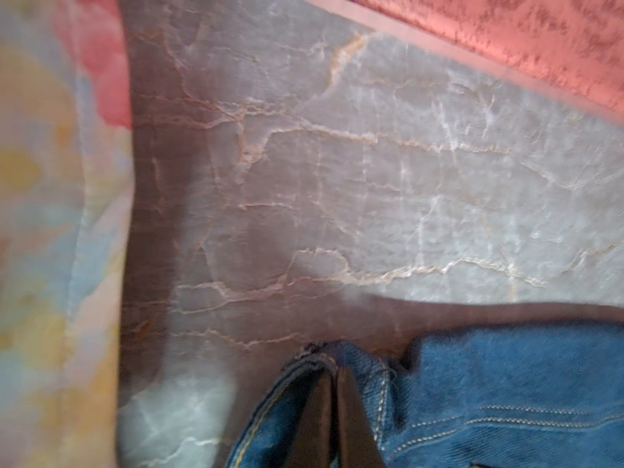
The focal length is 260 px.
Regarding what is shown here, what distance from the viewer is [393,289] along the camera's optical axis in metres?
0.138

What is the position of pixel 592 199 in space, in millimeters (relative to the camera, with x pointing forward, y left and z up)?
(179, -209, 24)

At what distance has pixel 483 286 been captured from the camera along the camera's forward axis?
0.151 metres

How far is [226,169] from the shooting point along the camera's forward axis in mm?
126

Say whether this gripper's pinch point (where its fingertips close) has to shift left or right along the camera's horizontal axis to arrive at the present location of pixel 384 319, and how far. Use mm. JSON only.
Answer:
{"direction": "right", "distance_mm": 31}

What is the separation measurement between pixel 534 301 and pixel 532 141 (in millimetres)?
103

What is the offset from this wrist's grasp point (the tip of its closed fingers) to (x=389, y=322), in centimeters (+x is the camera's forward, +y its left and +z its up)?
(4.1, -3.3, 0.7)

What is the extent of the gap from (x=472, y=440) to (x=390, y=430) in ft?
0.173

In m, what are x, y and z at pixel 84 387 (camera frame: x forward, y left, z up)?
(0.083, 0.066, -0.042)

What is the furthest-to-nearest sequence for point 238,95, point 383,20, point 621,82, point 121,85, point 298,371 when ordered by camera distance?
point 621,82
point 383,20
point 238,95
point 298,371
point 121,85

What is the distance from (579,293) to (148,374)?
257mm

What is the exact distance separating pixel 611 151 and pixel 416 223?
0.634 ft

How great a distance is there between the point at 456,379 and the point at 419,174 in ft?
0.347

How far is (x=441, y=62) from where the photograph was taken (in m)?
0.161

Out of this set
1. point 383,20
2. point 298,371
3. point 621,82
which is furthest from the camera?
point 621,82

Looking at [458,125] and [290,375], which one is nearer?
[290,375]

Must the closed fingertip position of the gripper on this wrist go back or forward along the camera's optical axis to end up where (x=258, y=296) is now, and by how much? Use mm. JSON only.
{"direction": "forward", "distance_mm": 29}

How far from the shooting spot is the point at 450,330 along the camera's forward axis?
0.467 feet

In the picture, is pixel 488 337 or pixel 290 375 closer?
pixel 290 375

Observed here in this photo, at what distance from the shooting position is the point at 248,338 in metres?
0.121

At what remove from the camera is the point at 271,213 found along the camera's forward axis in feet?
0.422

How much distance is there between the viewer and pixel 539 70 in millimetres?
188

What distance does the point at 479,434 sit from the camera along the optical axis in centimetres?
13.3

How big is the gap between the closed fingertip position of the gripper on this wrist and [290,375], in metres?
0.021

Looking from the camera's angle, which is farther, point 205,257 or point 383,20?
point 383,20

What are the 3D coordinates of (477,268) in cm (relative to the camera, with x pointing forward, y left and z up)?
(15.1, -10.0, -2.0)

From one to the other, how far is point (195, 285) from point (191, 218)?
2.7 cm
